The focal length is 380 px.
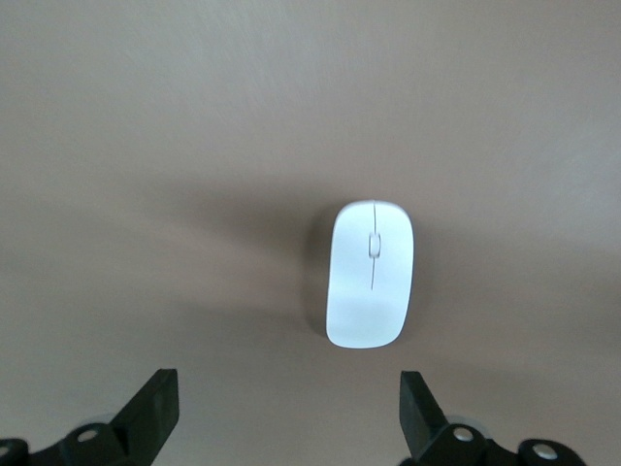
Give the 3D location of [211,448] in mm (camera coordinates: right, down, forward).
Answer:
(-87, 178, 315)

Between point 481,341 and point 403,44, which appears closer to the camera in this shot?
point 403,44

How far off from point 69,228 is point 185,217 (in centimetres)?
7.9

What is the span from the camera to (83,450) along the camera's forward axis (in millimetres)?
99

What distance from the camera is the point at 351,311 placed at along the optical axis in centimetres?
27.1

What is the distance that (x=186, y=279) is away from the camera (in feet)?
0.89

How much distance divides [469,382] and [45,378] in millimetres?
339

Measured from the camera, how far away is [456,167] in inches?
10.37

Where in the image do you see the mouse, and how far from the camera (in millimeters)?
[370, 274], 261 millimeters

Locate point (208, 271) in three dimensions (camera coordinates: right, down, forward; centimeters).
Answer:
(-7.6, 2.4, 27.0)

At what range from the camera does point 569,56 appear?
248mm

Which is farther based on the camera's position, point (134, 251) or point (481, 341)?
point (481, 341)

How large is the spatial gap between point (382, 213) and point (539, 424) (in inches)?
10.12

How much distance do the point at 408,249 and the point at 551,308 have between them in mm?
142

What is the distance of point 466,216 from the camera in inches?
10.81

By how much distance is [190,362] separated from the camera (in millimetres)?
290

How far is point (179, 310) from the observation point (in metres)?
0.28

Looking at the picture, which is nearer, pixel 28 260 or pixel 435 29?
pixel 435 29
